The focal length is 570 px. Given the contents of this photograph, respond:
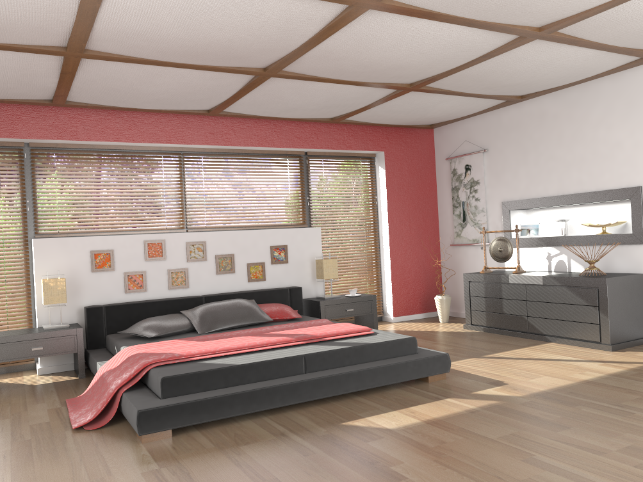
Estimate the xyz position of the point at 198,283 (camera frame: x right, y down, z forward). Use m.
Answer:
(-1.23, 0.43, 5.70)

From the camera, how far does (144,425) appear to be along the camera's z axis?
3.04 m

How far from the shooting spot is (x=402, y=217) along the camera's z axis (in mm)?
7075

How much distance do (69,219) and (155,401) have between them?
9.61 feet

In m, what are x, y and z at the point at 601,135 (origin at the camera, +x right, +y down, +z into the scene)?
(2.61, -0.99, 5.31)

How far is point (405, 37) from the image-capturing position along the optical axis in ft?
12.2

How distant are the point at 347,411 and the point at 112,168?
3607mm

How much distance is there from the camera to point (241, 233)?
594 cm

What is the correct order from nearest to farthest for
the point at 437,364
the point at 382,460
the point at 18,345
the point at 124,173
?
1. the point at 382,460
2. the point at 437,364
3. the point at 18,345
4. the point at 124,173

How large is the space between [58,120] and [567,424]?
480cm

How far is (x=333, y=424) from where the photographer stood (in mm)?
3207

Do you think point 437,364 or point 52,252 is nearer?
point 437,364

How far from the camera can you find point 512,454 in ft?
8.65

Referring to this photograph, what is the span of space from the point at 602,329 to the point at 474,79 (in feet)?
7.79

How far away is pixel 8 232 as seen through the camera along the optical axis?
205 inches

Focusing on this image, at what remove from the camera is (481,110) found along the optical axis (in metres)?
6.18

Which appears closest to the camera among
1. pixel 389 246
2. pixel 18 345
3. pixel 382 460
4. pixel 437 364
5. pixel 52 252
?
pixel 382 460

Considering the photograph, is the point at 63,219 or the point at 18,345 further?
the point at 63,219

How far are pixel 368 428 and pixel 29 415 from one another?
2269 millimetres

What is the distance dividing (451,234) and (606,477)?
16.2 ft

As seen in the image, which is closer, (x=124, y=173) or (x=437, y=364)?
(x=437, y=364)

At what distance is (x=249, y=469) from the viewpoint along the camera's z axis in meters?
2.63

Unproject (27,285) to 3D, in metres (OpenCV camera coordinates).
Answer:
(-2.71, 0.41, 5.22)
